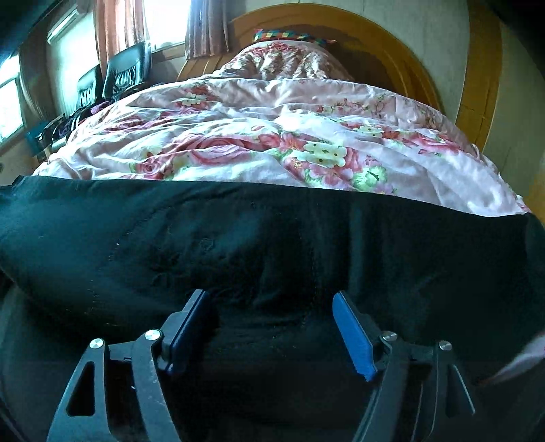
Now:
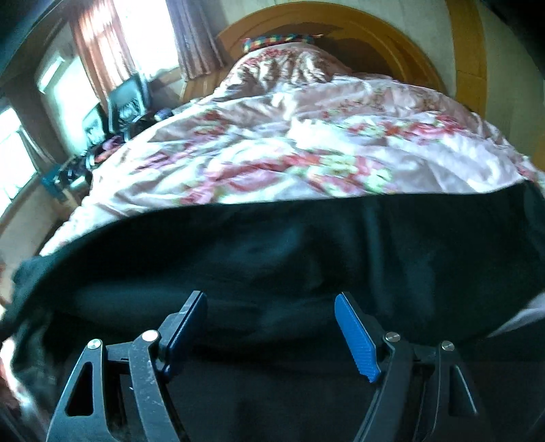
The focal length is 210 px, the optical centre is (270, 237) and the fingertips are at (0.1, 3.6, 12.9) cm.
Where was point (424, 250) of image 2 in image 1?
[415, 260]
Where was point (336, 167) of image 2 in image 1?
[322, 156]
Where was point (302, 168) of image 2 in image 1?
[281, 151]
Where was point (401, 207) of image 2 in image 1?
[394, 211]
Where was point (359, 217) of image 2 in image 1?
[343, 213]
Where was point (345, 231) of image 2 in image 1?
[325, 225]
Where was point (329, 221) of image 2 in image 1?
[306, 212]
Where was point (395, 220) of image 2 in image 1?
[386, 223]
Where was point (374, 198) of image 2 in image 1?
[363, 195]
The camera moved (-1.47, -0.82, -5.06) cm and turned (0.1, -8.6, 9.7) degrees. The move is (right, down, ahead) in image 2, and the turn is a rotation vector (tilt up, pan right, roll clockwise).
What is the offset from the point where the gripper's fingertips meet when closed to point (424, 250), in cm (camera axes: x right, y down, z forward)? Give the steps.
Same point in image 1: (415, 260)
Lens distortion: too large to triangulate
Depth by eye: about 14.7 cm
Right of the camera: about 13.5 cm
Down from the camera: about 1.1 cm
From the fingertips = (right, down, depth) - fingertips = (13.5, 1.1, 14.7) - (0.1, 3.6, 12.9) = (13.4, -2.5, 1.8) cm
Between the fingers? no
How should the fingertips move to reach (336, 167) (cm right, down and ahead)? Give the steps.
Same point in image 1: (322, 156)
Lens distortion: small
With the camera's turn undone = (322, 156) rotated by (-0.1, 8.6, -9.7) degrees = (341, 142)
Shift in y = 142 - 167 = -25 px
Pixels from centre = 142 - 237 = -95 px
Depth = (focal length * move down - pixels from centre * move ahead) / shift = (210 * (-0.82) - (-95) * (-5.06)) / (-25) = (-172.2 - 480.7) / (-25) = -652.9 / (-25) = 26.1 cm
Right of the camera: about 8.9 cm
Down from the camera: about -9.4 cm
From the fingertips = (right, down, depth) - fingertips = (8.9, -9.4, 26.1) - (0.1, 3.6, 12.9) = (8.8, -13.0, 13.2) cm
Between the fingers? no
